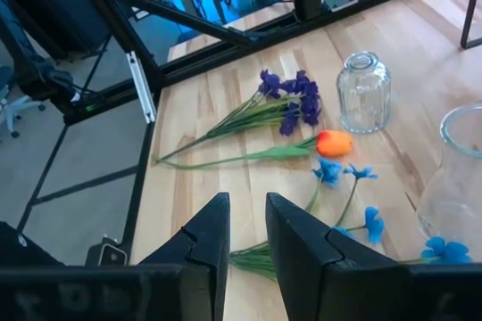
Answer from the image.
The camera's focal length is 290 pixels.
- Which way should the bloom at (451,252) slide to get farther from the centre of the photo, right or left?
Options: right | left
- right
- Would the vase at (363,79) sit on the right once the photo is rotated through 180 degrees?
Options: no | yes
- no
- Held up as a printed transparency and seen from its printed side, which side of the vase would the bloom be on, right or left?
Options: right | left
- right
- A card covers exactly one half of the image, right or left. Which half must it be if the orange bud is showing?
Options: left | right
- left
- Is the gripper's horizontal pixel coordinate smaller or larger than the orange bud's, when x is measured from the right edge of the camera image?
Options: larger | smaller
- larger
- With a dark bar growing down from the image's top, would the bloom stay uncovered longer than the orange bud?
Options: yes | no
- yes
